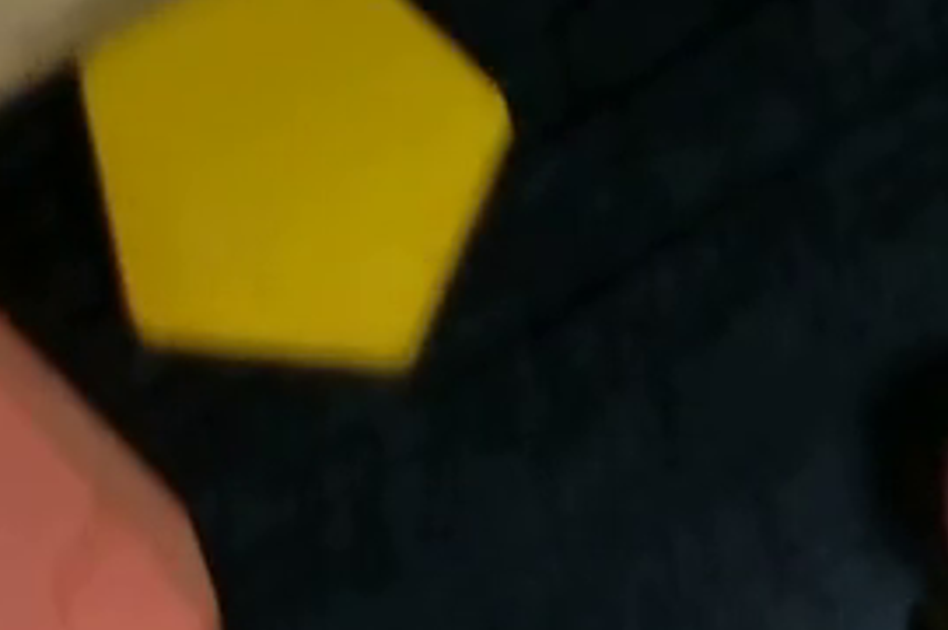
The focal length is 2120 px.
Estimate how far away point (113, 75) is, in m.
0.174
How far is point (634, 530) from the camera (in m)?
0.187
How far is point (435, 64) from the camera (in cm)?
17.4
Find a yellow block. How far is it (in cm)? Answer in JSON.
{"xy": [299, 145], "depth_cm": 17.3}
